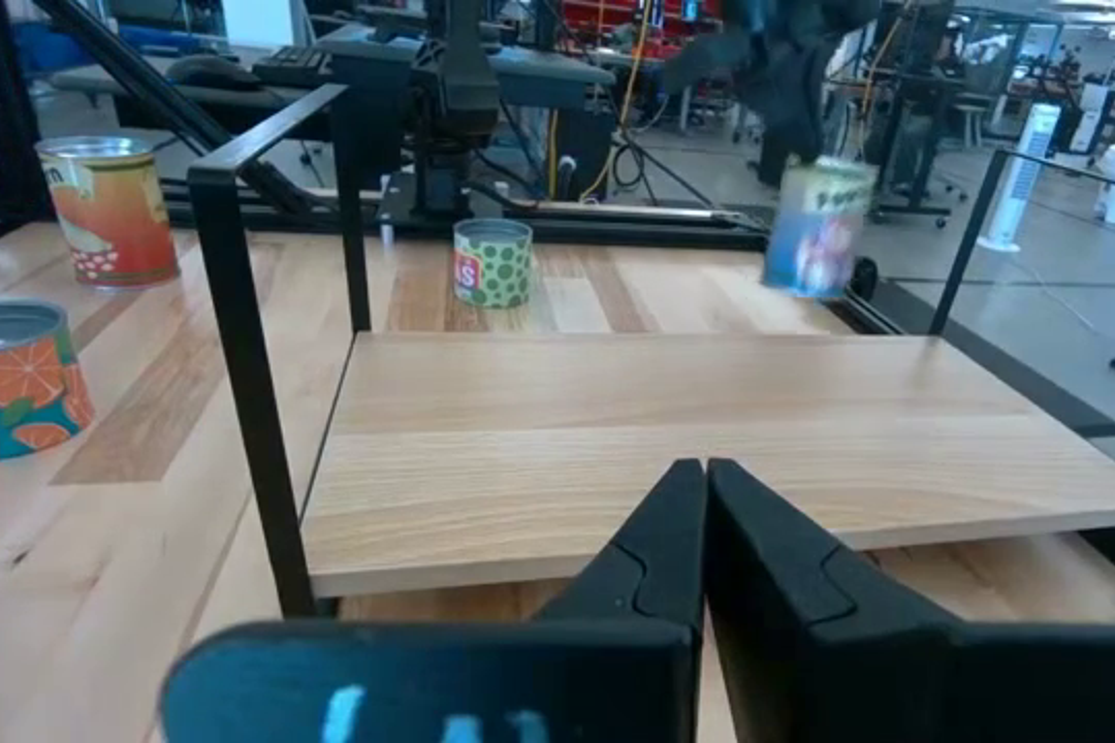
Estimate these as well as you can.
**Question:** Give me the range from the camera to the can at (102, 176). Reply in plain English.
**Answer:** The camera's distance to the can at (102, 176) comes out to 47.6 cm.

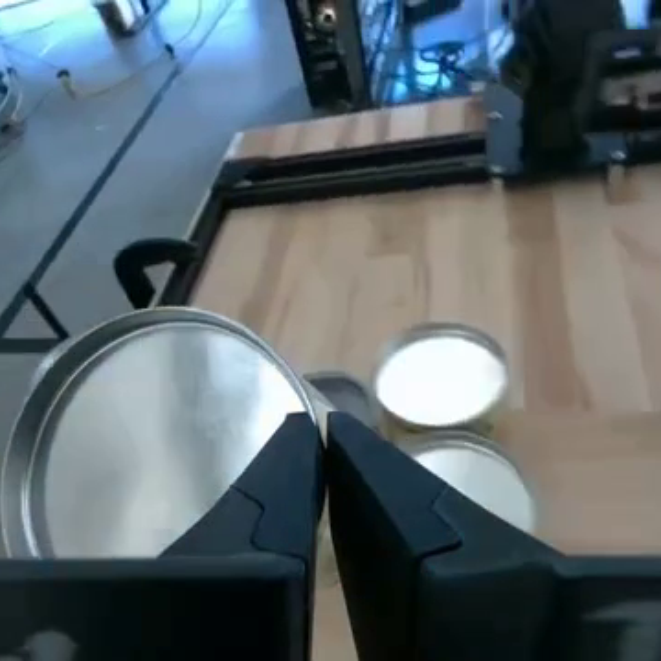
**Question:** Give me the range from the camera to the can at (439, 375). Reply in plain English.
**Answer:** The camera's distance to the can at (439, 375) comes out to 29.7 cm.

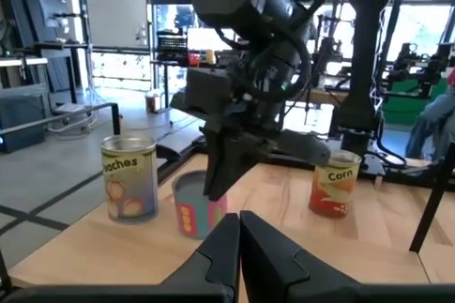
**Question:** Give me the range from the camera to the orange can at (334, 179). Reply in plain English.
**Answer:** The camera's distance to the orange can at (334, 179) comes out to 46.7 cm.

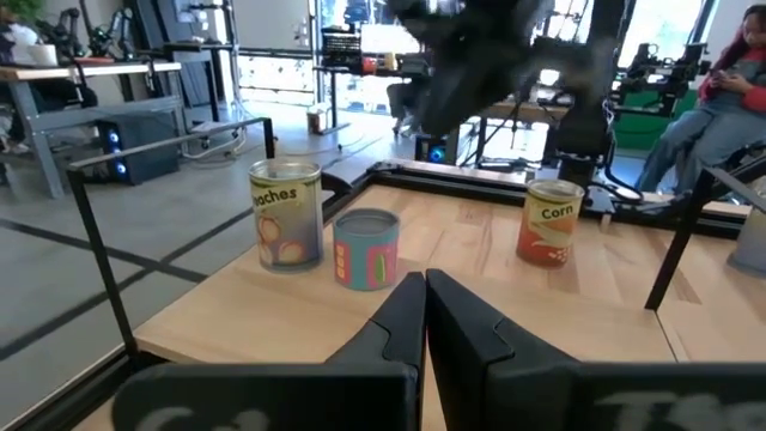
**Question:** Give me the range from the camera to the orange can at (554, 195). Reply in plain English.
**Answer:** The camera's distance to the orange can at (554, 195) comes out to 45.7 cm.

